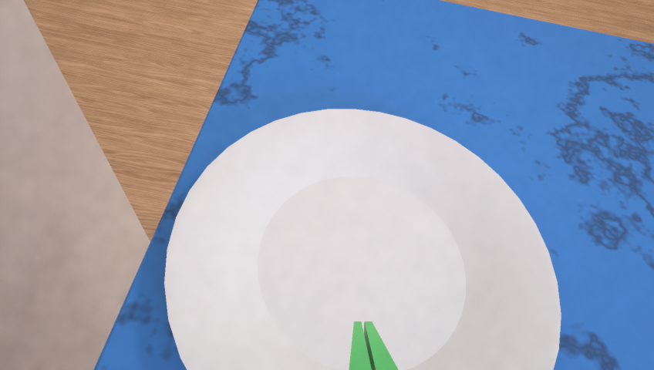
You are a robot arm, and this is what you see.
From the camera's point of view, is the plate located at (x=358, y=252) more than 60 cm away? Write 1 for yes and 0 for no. 0
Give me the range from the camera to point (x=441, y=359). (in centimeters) 20.6 cm
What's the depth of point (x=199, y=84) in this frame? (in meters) 1.352 m
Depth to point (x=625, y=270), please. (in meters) 0.254 m
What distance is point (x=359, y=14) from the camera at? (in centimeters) 37.1 cm
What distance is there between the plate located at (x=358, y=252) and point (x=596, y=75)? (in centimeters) 28.8 cm
